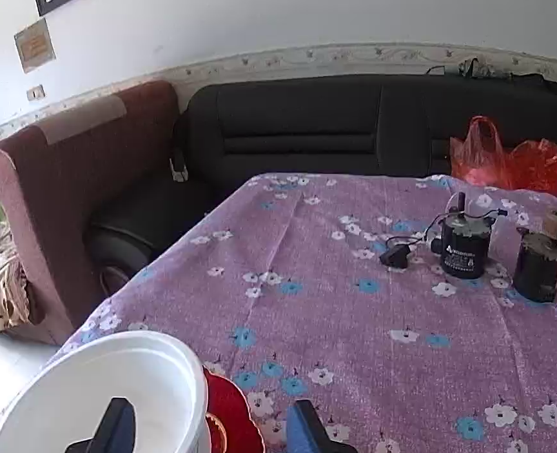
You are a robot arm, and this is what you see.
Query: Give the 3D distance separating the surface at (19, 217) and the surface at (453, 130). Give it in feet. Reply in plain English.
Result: Somewhere around 5.1 ft.
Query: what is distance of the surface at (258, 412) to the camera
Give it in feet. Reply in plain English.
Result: Close to 0.9 ft.
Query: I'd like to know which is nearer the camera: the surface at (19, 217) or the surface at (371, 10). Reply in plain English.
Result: The surface at (19, 217), I think.
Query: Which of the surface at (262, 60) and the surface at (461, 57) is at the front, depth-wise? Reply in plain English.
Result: The surface at (461, 57) is in front.
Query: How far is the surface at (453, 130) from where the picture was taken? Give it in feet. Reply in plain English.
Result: 4.3 ft, roughly.
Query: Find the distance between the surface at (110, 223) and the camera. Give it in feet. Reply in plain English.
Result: Approximately 4.3 ft.
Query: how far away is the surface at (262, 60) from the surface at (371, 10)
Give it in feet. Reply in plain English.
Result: ~1.8 ft
